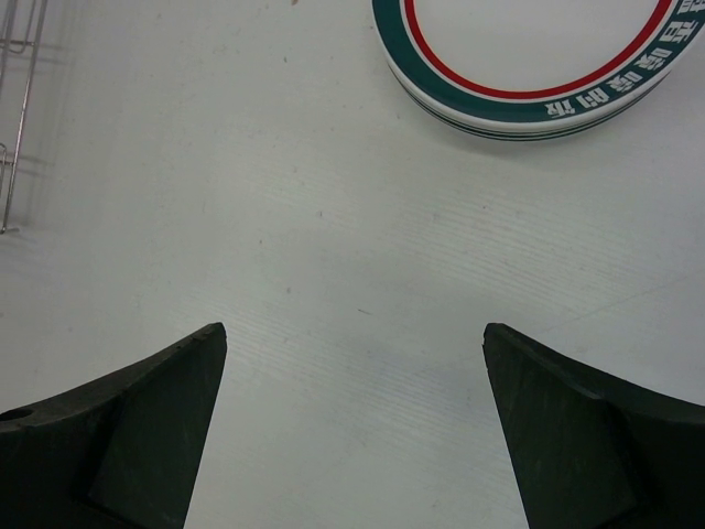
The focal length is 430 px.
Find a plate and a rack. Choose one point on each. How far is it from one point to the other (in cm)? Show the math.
Plate: at (512, 68), depth: about 28.1 cm
Rack: at (30, 33), depth: about 41.6 cm
Gap across the image: about 42.9 cm
Depth gap = 41.6 - 28.1 = 13.5 cm
Straight-line distance = sqrt(gap across the image^2 + depth gap^2) = sqrt(42.9^2 + 13.5^2) = 45.0 cm
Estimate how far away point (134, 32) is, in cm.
38.5
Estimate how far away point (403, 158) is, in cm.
31.8
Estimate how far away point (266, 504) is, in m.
0.337
